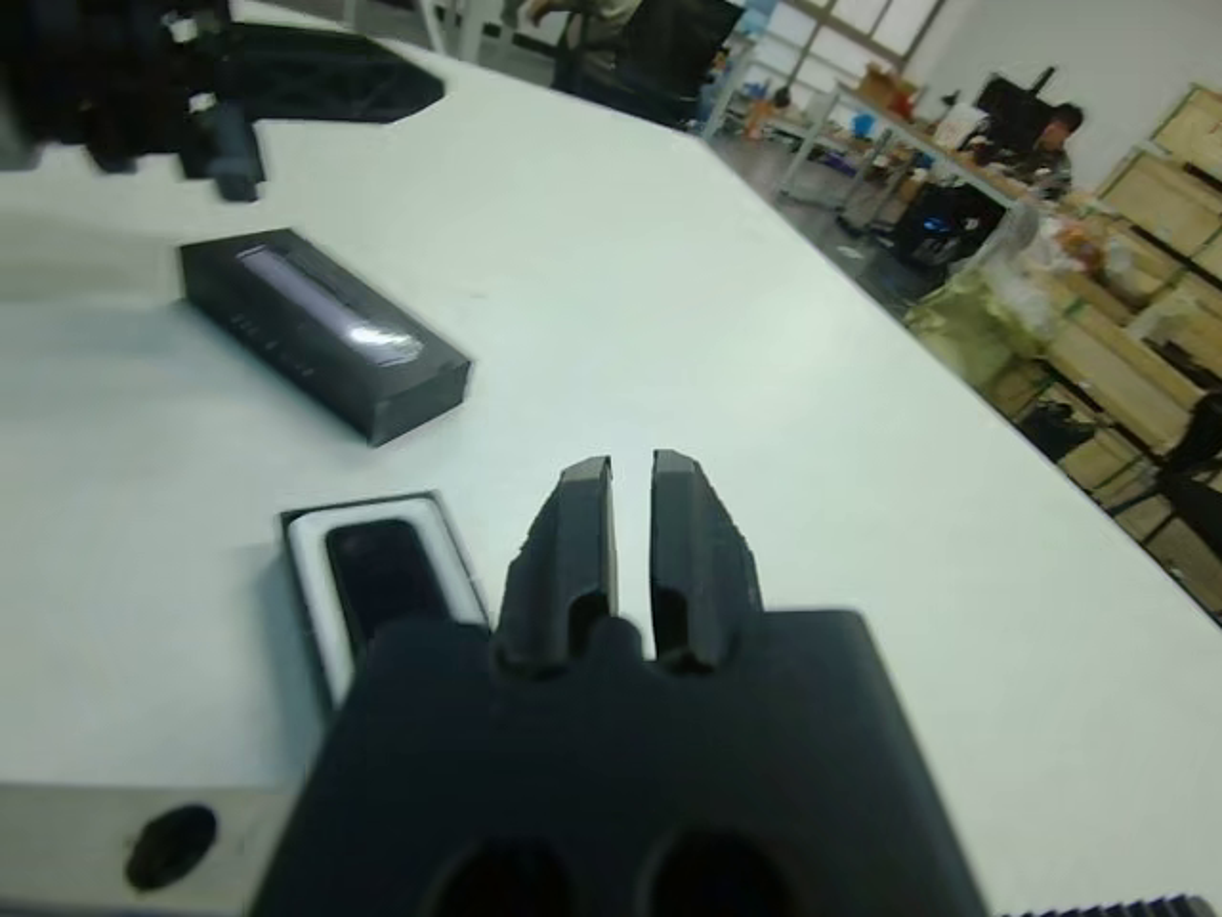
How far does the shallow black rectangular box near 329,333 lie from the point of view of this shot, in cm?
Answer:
22.2
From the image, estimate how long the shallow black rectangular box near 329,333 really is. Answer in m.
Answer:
0.115
